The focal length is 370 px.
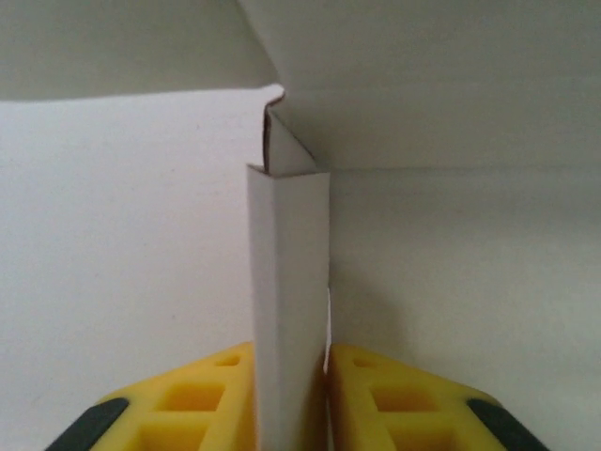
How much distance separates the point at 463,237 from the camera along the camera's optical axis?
0.100m

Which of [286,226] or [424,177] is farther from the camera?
[424,177]

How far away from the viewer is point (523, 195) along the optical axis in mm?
99

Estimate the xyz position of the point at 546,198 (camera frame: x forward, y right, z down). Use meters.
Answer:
(0.098, 0.067, -0.007)

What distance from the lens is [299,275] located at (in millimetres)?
75

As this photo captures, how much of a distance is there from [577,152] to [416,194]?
0.134ft

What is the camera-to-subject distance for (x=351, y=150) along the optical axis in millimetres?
97

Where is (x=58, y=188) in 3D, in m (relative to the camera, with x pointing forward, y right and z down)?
(0.118, -0.077, -0.012)

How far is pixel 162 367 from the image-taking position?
108 millimetres

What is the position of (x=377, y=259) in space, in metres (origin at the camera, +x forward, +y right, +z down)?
(0.102, 0.022, 0.009)

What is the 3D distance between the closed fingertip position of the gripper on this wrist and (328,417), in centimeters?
1.7

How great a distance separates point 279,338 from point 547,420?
82 mm

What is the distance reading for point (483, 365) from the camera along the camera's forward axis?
0.098m

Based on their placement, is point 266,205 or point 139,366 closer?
point 266,205

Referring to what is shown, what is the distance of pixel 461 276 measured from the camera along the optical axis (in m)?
0.099

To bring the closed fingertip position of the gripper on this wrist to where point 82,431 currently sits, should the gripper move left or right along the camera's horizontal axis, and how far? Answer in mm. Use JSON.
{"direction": "left", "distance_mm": 34}

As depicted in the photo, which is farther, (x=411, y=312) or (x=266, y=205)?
(x=411, y=312)

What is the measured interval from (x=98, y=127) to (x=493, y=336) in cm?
13.4

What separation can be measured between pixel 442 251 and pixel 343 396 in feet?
0.168

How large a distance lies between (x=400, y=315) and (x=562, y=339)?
0.141 ft

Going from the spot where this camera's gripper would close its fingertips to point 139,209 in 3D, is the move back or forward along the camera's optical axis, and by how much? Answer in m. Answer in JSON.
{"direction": "forward", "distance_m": 0.021}

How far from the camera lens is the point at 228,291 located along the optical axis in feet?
0.356

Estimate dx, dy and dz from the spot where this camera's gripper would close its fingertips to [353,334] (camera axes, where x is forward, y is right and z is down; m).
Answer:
(0.008, 0.013, -0.005)

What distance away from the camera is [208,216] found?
11.2 cm
